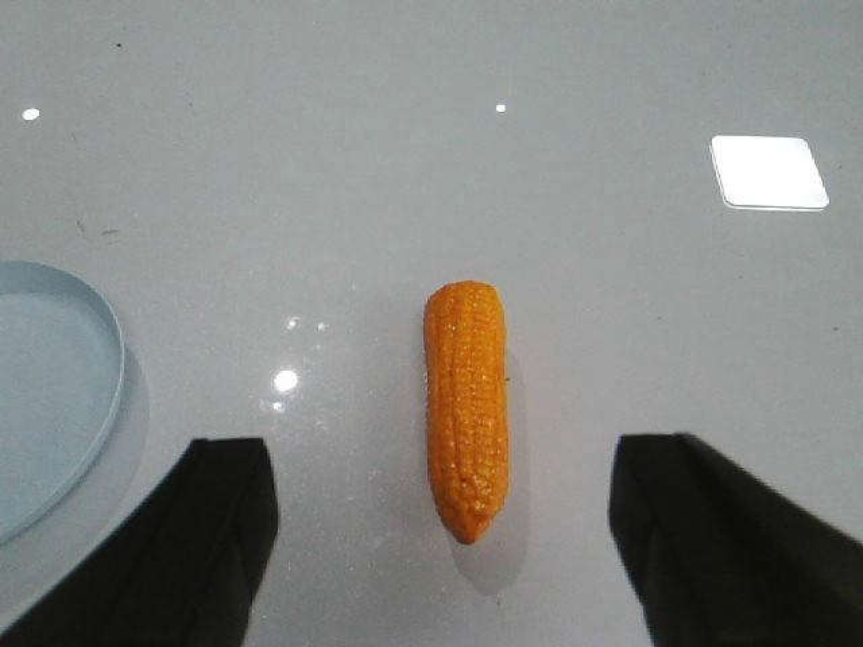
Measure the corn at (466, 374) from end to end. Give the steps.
Real span ≈ 13.1 cm
Opposite edges: (464, 282), (470, 542)
Span in pixels = √((470 − 464)² + (542 − 282)²) = 260 px
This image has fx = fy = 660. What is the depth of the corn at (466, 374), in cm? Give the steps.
Distance = focal length × real span / span in pixels = 660 × 13.1 / 260 = 33.3 cm
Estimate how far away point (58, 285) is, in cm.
40.5
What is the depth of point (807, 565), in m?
0.074
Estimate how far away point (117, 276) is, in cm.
41.6
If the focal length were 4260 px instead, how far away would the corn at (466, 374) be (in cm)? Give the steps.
Distance = focal length × real span / span in pixels = 4260 × 13.1 / 260 = 214.6 cm
